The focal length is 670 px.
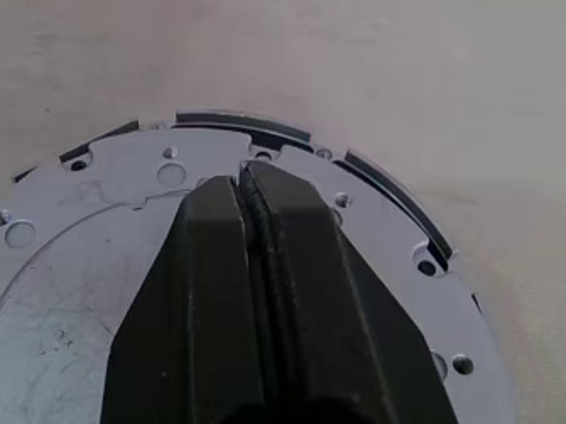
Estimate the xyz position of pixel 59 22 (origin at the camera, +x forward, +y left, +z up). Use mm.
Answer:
(187, 66, 56)

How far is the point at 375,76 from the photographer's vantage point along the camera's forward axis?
183 millimetres

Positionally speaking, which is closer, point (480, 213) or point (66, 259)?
point (66, 259)

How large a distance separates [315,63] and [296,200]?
4.41 inches

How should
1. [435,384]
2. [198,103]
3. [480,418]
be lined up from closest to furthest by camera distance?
1. [435,384]
2. [480,418]
3. [198,103]

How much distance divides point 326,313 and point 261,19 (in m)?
0.14

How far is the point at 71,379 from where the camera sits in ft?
0.31

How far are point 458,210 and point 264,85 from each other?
0.06 metres

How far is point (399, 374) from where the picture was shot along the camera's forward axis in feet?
0.21

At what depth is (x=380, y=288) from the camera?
0.07 meters

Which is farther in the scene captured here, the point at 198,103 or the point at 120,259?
the point at 198,103

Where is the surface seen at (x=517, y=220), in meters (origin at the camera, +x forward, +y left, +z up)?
(0.158, -0.051, -0.001)

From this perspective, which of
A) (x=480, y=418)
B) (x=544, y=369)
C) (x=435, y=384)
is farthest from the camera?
(x=544, y=369)

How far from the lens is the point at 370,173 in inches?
5.59

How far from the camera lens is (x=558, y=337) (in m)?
0.14

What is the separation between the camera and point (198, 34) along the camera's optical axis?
0.617ft

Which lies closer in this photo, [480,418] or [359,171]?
[480,418]

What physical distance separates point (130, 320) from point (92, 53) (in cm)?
13.0

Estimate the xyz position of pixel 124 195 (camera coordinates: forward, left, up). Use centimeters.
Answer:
(11.4, 2.8, 0.3)

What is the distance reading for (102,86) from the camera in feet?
0.57

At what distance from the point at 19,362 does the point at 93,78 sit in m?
0.10

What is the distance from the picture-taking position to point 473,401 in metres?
0.10

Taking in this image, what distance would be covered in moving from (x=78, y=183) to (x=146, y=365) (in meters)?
0.06
